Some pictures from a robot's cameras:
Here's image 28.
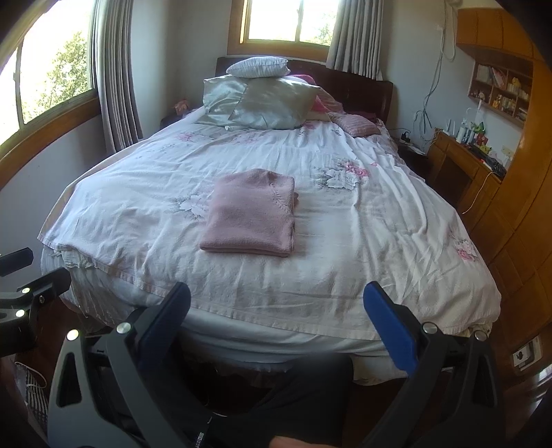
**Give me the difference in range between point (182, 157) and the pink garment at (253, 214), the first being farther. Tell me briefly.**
Something like 26.7 cm.

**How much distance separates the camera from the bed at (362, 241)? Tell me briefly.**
It's roughly 52.4 cm from the lens.

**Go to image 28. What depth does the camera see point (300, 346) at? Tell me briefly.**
40.9 cm, roughly.

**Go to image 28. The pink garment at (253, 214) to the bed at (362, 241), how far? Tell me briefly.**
Roughly 29.0 cm.

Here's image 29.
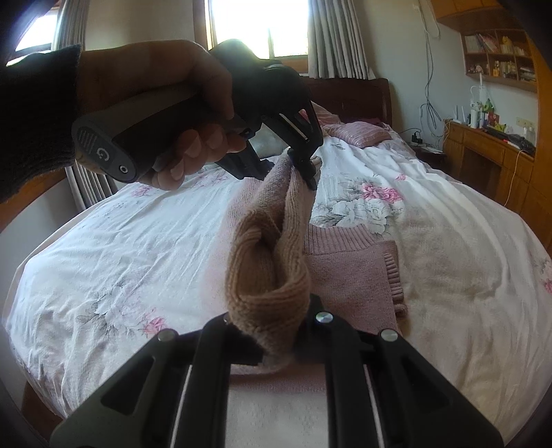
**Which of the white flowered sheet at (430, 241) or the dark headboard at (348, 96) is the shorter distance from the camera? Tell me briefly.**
The white flowered sheet, I think.

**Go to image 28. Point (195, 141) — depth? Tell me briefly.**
95.1 cm or so.

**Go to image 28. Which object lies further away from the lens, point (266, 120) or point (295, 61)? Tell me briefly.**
It's point (295, 61).

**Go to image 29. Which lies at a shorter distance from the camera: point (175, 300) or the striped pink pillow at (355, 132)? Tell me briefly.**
The closer one is point (175, 300).

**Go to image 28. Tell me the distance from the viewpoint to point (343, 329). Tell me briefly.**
Roughly 41.0 cm from the viewpoint.

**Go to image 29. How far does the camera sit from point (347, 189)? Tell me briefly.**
49.9 cm.

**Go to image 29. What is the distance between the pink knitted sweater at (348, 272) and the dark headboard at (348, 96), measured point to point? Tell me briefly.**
They're about 174.7 cm apart.

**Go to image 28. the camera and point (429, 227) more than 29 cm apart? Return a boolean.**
True

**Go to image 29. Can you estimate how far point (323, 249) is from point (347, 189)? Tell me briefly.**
Somewhere around 23.7 cm.

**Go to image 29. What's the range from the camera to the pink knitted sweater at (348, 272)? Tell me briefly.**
That's 28.1 cm.

